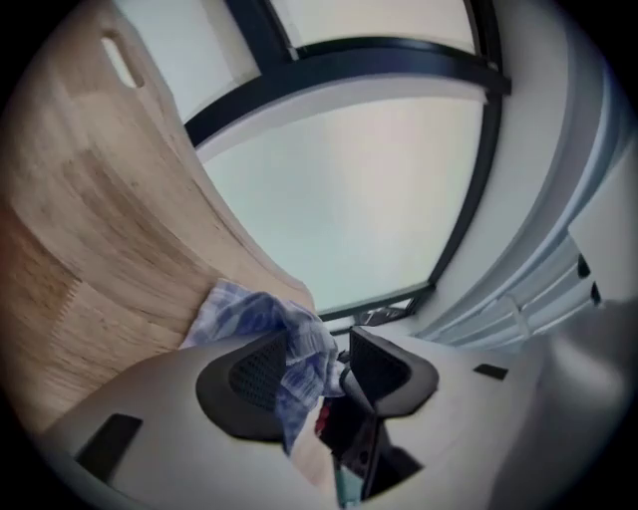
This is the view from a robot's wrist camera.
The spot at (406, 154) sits 19.9 in from the camera.
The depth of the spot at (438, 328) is 69.4 in.
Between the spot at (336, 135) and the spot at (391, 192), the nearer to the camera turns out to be the spot at (336, 135).
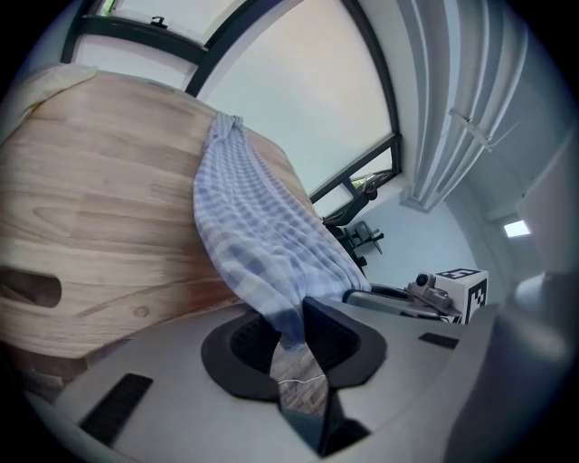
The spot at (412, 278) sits 88.0 in from the camera.
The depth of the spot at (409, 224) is 94.8 in.
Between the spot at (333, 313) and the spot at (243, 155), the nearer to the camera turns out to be the spot at (333, 313).
